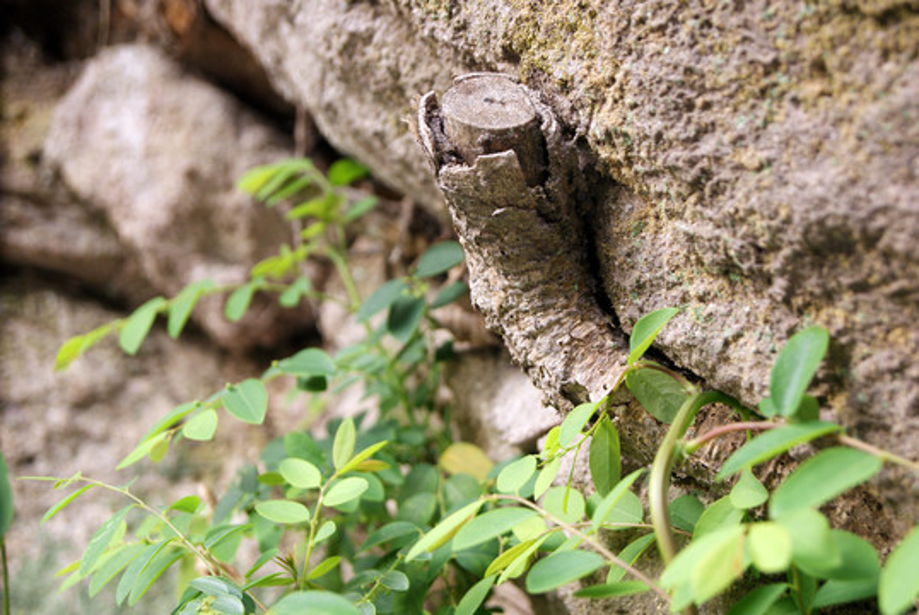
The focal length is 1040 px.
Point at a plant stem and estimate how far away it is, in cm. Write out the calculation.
Location: (593, 544)
Opposite edges: (489, 496), (668, 595)
Apparent size = sqrt((668 - 489)**2 + (595 - 496)**2) = 205 px
Actual size ~ 8.2 cm
Depth = focal length * actual size / apparent size = 1040 * 8.2 / 205 = 41.6 cm
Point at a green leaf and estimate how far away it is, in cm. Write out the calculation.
Location: (774, 445)
Opposite edges: (718, 474), (839, 426)
Apparent size = sqrt((839 - 718)**2 + (474 - 426)**2) = 130 px
Actual size ~ 4.7 cm
Depth = focal length * actual size / apparent size = 1040 * 4.7 / 130 = 37.6 cm
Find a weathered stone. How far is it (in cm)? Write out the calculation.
Location: (175, 180)
Opposite edges: (93, 60), (280, 337)
Apparent size = sqrt((280 - 93)**2 + (337 - 60)**2) = 334 px
Actual size ~ 28.8 cm
Depth = focal length * actual size / apparent size = 1040 * 28.8 / 334 = 89.7 cm
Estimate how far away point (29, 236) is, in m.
0.900
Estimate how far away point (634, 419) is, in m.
0.478
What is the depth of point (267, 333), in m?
0.910
